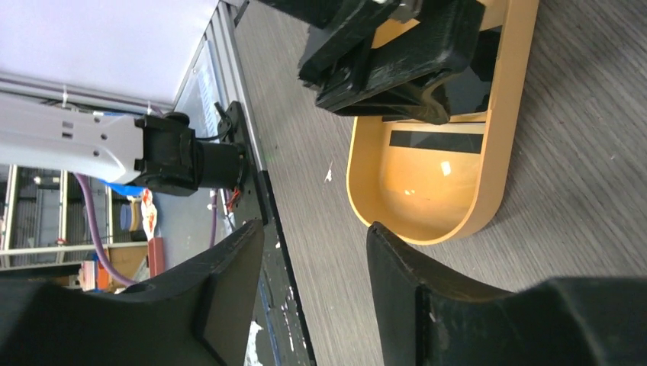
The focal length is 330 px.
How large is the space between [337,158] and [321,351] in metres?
0.194

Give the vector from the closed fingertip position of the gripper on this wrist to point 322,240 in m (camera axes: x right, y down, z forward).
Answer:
(0.006, 0.036, 0.187)

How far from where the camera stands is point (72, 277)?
330.4 centimetres

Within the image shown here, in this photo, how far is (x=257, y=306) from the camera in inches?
16.53

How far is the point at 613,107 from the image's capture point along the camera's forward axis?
0.167m

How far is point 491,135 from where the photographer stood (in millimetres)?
172

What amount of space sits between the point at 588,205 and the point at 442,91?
3.88 inches

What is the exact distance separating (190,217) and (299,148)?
1.149 feet

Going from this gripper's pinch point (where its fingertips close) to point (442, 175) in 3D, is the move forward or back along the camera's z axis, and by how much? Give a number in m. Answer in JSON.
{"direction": "forward", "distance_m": 0.081}

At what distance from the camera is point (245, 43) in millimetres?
488

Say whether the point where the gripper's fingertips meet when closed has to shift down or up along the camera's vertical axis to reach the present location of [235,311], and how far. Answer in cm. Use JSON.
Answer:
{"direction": "down", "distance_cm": 1.9}

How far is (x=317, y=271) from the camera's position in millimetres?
340

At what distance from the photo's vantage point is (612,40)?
0.552ft

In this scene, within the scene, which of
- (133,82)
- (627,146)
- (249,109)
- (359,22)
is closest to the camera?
(359,22)

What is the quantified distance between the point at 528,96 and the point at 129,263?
3.850 metres

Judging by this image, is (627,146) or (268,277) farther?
(268,277)

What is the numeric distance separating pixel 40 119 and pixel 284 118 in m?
0.233

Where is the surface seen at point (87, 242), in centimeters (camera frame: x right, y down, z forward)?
(-233.2, 56.0, 328.0)

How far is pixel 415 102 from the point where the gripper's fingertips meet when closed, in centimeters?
8.4

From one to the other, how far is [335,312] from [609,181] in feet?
0.774

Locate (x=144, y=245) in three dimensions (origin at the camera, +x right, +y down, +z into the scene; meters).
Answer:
(-1.878, 0.623, 3.520)

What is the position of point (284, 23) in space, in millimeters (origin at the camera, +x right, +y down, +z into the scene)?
(-43, -203, 407)

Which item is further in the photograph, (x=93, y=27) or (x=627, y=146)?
(x=93, y=27)

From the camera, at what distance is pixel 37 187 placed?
3.270 meters

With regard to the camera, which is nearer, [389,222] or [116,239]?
[389,222]

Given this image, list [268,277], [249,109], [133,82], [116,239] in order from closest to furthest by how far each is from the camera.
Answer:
[268,277] < [249,109] < [133,82] < [116,239]

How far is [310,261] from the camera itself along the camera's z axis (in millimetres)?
351
